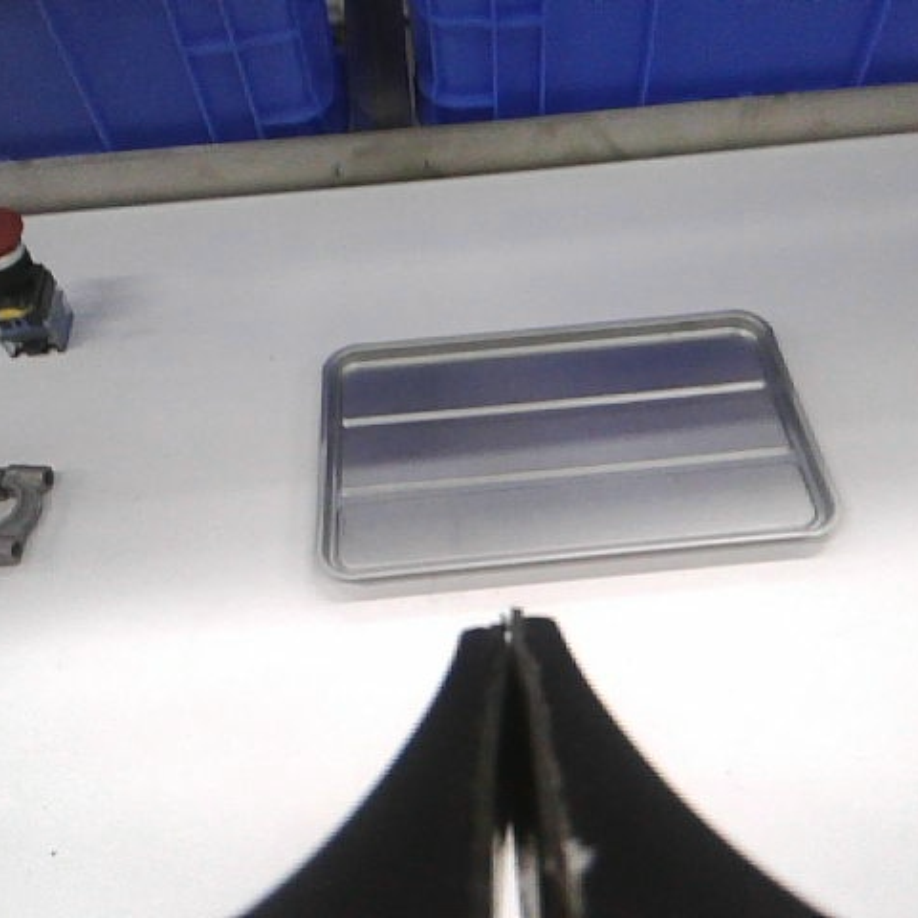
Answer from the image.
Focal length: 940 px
Could you tell me how long the silver-grey tray is in the real world?
23.3 cm.

